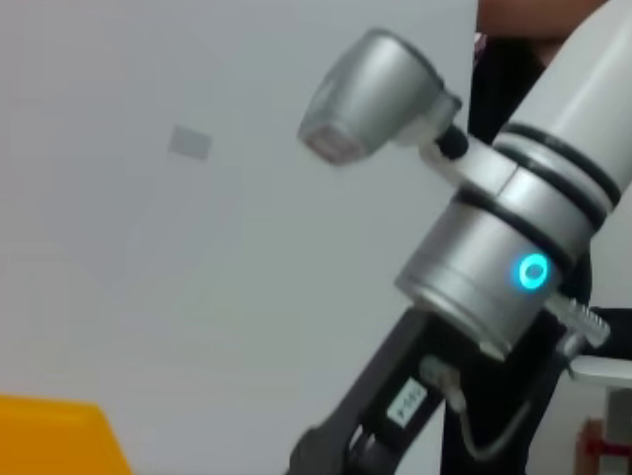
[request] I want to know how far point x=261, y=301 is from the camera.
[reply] 82.9 cm
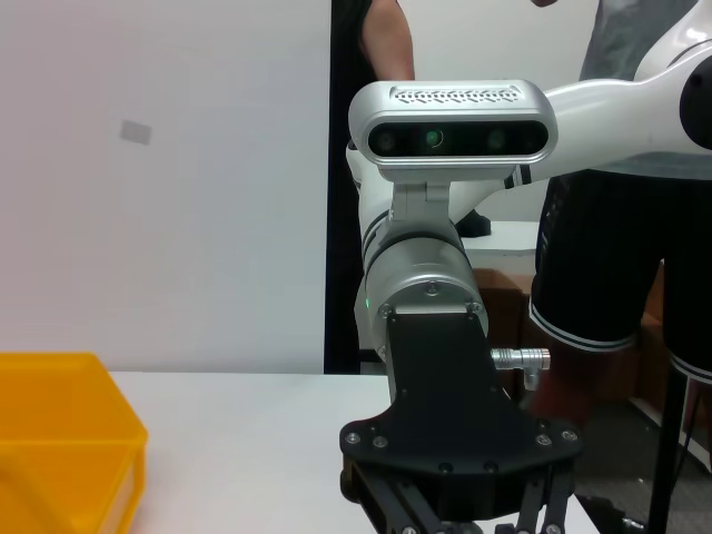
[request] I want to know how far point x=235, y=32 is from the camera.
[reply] 70.6 cm
